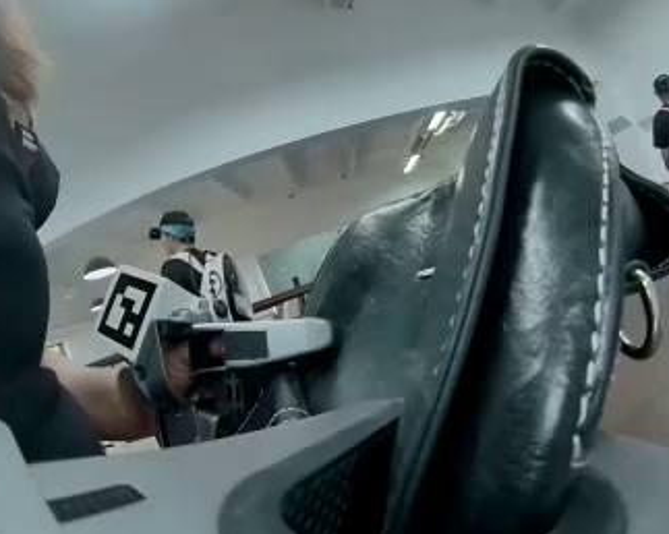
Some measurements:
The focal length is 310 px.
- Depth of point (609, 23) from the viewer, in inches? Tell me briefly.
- Point (609, 23) is at a depth of 78.9in.
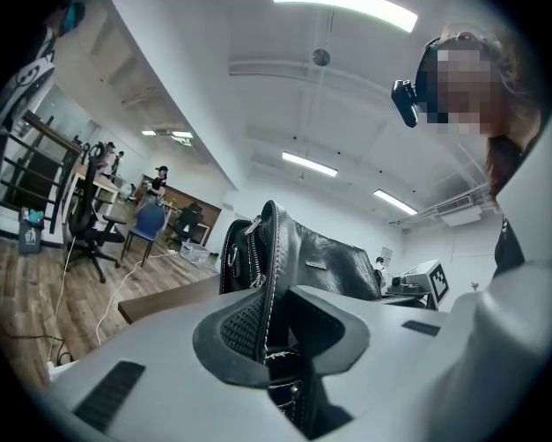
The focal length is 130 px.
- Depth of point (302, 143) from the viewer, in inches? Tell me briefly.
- Point (302, 143) is at a depth of 114.3in.
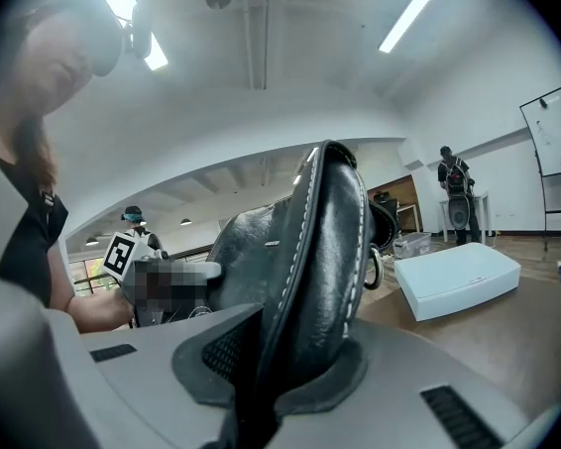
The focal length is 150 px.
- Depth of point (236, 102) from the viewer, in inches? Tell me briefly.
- Point (236, 102) is at a depth of 82.2in.
